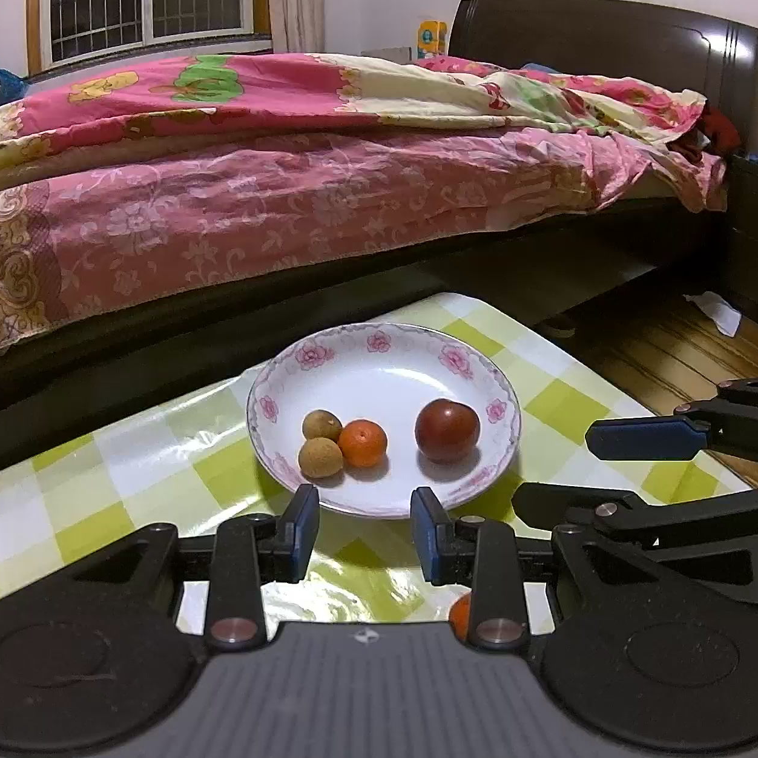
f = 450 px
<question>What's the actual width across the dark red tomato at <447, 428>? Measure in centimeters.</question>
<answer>It measures about 3.9 cm.</answer>
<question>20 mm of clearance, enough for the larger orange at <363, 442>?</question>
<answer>No.</answer>
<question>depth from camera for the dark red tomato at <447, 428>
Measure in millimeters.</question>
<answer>Maybe 269 mm.</answer>
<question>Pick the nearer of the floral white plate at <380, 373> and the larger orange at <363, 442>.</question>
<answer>The closer one is the larger orange.</answer>
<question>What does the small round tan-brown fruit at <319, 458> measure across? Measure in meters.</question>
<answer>0.026 m or so.</answer>
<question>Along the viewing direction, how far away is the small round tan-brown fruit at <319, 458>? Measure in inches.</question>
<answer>Maybe 10.5 in.</answer>
